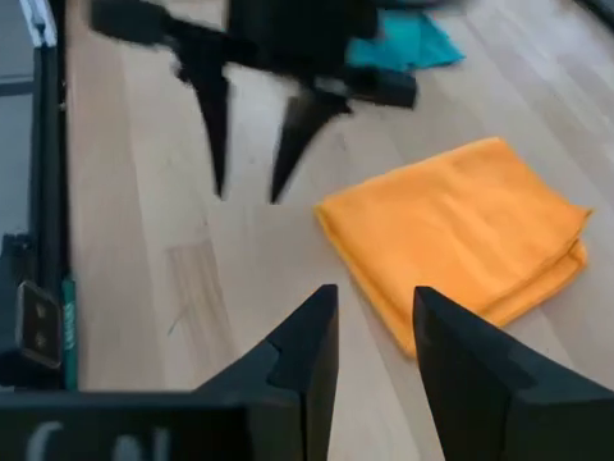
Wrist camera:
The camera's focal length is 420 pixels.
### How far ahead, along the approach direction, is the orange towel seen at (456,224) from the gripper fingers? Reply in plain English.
For the fingertips to be even with the orange towel, the arm must advance 0.250 metres.

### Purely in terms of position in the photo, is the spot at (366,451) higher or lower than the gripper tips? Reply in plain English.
In the photo, the spot at (366,451) appears lower than the gripper tips.

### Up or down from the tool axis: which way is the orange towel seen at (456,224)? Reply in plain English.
In the gripper's frame, pointing straight at the orange towel seen at (456,224) requires the gripper to move down.

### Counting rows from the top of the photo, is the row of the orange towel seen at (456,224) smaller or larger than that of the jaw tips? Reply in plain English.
The row number is smaller for the orange towel seen at (456,224).

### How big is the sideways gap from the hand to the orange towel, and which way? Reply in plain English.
Relative to the jaws, the side-to-side position of the orange towel is 0.087 metres to the right.

